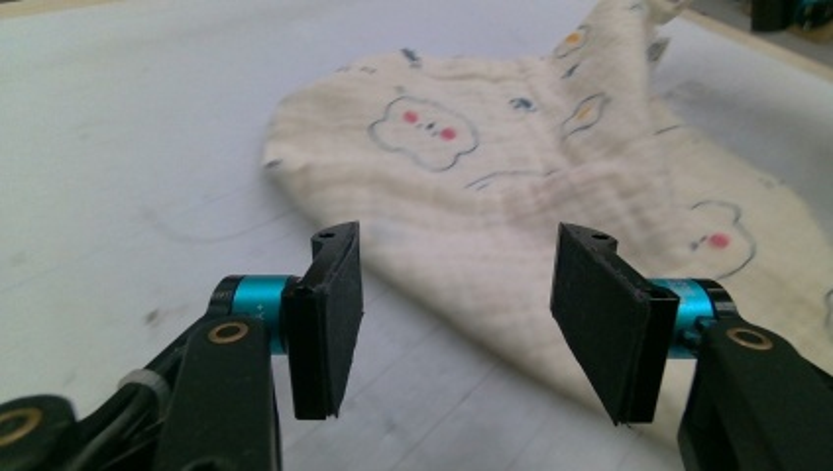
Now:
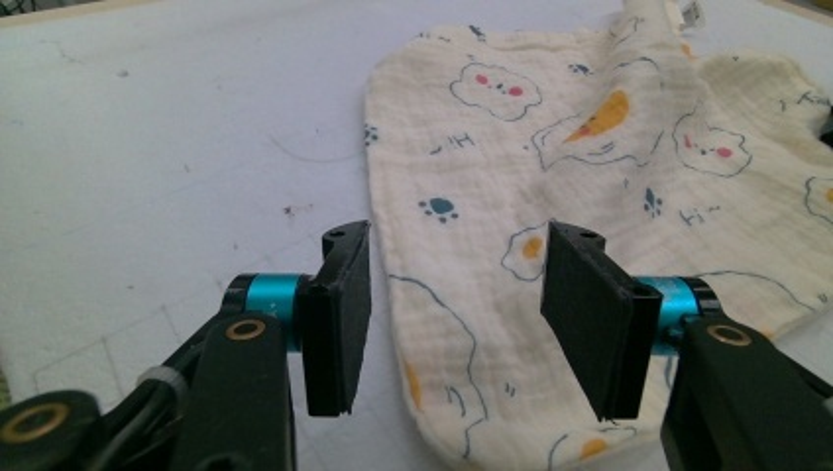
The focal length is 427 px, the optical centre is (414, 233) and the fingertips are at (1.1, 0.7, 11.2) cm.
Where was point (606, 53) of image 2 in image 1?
[552, 83]
